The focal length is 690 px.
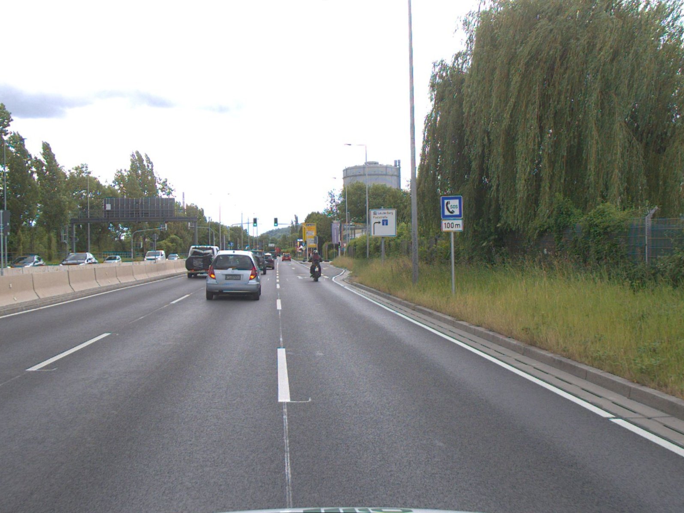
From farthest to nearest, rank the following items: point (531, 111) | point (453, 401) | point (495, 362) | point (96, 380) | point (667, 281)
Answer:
point (531, 111) > point (667, 281) > point (495, 362) > point (96, 380) > point (453, 401)

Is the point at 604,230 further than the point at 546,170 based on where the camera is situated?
No

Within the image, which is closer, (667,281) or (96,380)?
(96,380)

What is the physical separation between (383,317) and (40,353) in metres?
8.72

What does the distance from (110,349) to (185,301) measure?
11.0m

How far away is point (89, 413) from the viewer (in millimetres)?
6664

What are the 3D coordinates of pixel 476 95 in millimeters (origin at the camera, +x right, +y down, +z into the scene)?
(4681, -5333, 24143)

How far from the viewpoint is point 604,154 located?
76.4 feet

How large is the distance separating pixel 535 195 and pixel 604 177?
242 centimetres

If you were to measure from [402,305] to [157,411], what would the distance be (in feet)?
48.0

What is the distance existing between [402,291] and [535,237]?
4.77 metres

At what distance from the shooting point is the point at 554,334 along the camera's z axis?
1045 cm

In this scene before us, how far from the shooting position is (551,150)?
2266cm

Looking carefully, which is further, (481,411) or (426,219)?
(426,219)

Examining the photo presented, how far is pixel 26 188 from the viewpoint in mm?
69947

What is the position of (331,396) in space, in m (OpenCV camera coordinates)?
(-0.12, 1.47, 7.61)

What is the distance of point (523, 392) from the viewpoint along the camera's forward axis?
7.85m

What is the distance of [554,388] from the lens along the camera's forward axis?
26.9ft

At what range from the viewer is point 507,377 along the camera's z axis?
889 cm

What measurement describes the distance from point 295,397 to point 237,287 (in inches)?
566

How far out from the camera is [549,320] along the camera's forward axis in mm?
11238

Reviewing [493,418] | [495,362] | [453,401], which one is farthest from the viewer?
[495,362]

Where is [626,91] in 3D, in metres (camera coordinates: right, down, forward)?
(9.14, -5.04, 22.41)
